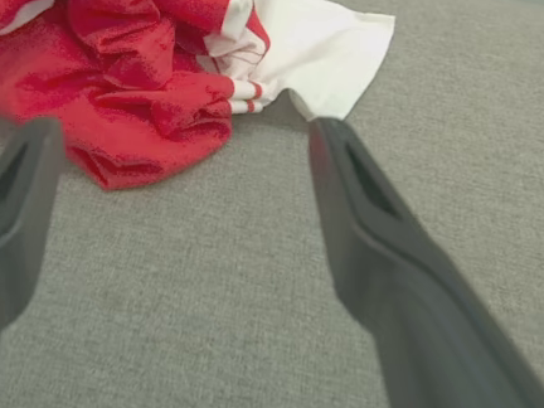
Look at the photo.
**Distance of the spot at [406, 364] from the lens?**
77 millimetres

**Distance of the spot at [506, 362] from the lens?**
72 millimetres

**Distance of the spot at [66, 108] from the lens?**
233 millimetres

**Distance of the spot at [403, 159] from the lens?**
294 millimetres

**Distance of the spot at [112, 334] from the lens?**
212 millimetres

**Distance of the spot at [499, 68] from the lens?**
366 millimetres

